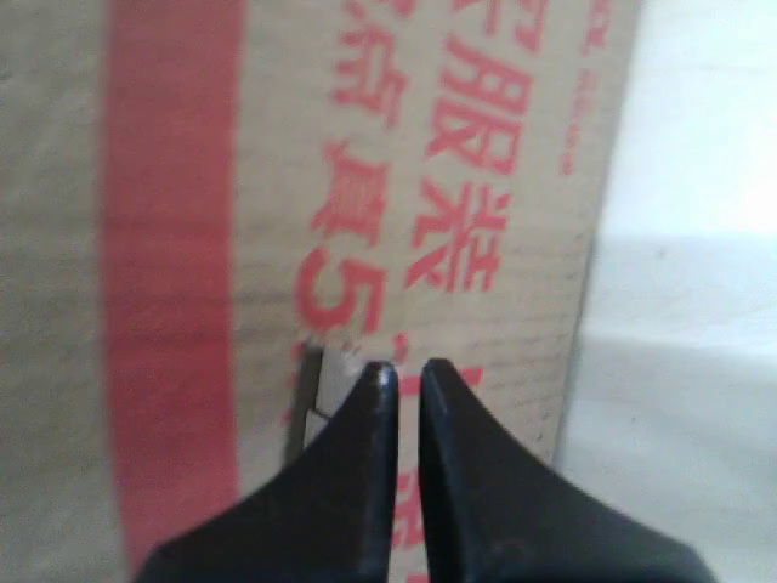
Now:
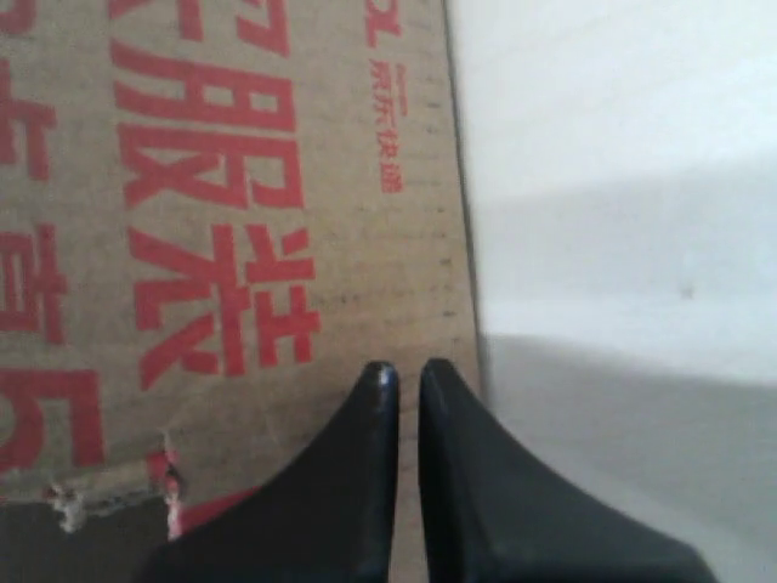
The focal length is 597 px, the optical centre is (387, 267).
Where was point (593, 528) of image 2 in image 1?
on the gripper
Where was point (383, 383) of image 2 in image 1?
on the gripper
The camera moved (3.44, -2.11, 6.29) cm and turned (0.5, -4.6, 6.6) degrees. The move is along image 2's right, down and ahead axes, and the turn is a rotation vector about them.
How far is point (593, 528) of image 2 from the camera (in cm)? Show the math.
In image 1: it moves with the camera, so can't triangulate
Depth by eye ≈ 6.1 cm
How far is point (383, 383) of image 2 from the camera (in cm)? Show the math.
In image 1: it moves with the camera, so can't triangulate
Depth by eye ≈ 10.3 cm
